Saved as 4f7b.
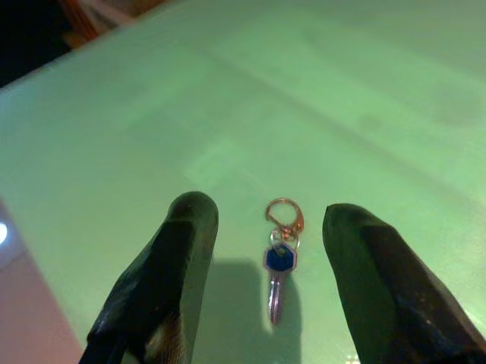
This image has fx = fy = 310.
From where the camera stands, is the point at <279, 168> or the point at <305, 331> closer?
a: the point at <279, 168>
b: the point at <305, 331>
b
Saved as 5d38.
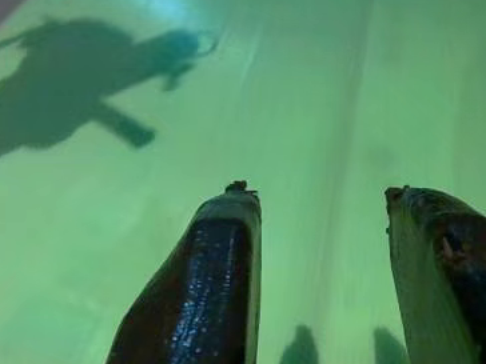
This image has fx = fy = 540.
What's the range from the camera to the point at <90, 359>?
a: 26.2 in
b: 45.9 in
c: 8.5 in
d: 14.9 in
c
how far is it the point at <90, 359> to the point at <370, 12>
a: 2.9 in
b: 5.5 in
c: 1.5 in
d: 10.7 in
d
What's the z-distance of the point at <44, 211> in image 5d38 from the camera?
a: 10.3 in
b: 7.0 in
a
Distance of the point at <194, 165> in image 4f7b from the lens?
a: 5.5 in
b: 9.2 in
b
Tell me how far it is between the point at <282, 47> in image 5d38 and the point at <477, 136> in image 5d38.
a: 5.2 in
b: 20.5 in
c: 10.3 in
a
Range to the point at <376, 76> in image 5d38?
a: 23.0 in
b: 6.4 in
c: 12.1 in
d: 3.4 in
c
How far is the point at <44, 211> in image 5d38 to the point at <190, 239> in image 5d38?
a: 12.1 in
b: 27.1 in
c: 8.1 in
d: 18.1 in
c
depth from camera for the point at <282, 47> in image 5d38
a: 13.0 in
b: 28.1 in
a
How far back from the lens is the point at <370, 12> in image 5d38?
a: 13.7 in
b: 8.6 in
a
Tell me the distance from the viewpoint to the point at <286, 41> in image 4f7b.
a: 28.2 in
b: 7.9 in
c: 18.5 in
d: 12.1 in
d
